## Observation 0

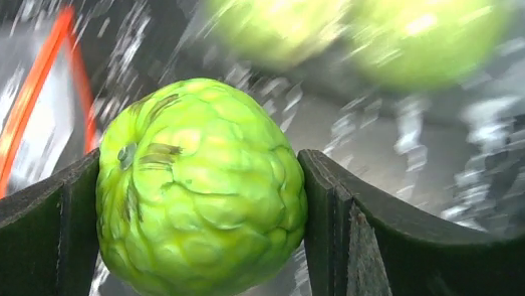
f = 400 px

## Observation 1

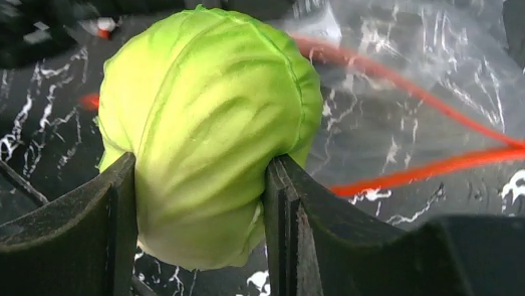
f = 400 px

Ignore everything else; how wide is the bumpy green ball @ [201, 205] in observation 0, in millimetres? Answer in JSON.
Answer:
{"answer_mm": 66}
